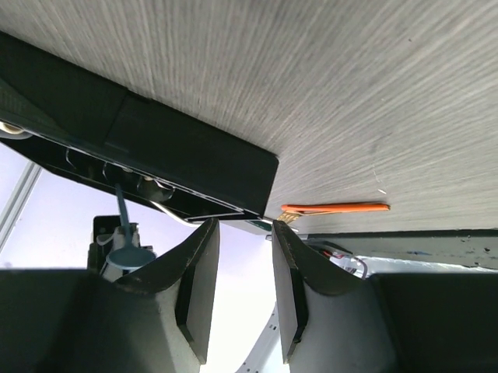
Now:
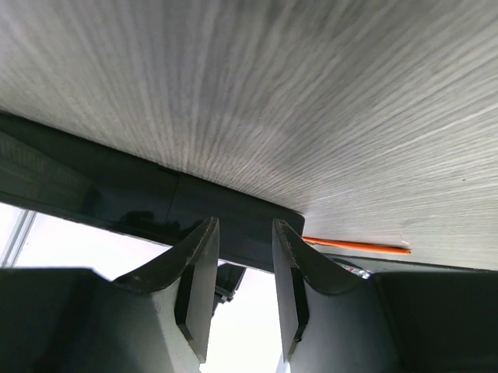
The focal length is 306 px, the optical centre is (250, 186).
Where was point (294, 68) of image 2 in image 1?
out of view
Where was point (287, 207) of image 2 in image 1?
[259, 145]
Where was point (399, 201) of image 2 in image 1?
[360, 104]
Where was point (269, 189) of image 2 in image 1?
[237, 115]
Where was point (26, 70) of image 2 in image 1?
out of view
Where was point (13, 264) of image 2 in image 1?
[2, 245]
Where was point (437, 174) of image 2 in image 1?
[383, 34]
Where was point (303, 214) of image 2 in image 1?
[277, 155]
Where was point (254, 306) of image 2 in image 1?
[245, 297]
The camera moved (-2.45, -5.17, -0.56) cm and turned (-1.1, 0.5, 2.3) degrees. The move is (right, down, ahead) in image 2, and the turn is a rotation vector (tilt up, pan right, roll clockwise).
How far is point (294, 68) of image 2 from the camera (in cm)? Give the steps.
Match in image 1: out of view, so can't triangulate
Depth by eye: about 7.3 cm
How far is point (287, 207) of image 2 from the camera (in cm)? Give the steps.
Match in image 1: (259, 145)
Lens distortion: small
Corrected for the turn = (259, 145) rotated by (1.1, -0.5, -2.3) degrees = (255, 139)
Shift in y = 139 - 207 = -68 px
Pixels from centre = 139 - 186 = -47 px
Depth = (focal length * move down - pixels from centre * move ahead) / shift = (306 * (-5.17) - (-47) * (-0.56)) / (-68) = (-1582.02 - 26.32) / (-68) = -1608.34 / (-68) = 23.7 cm
